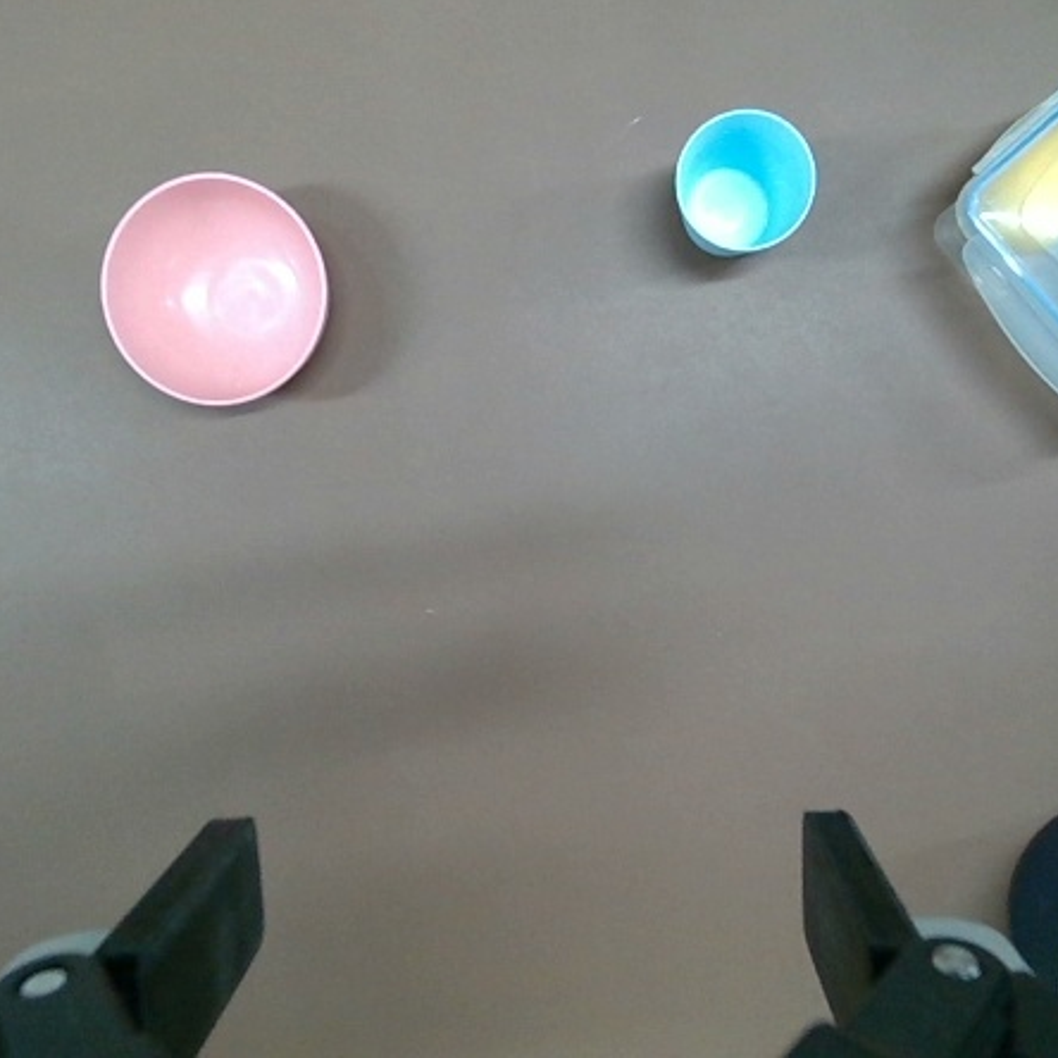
In camera coordinates, the bright blue cup at column 747, row 177 has a depth of 566 mm.
The real-world width of the bright blue cup at column 747, row 177 is close to 81 mm.
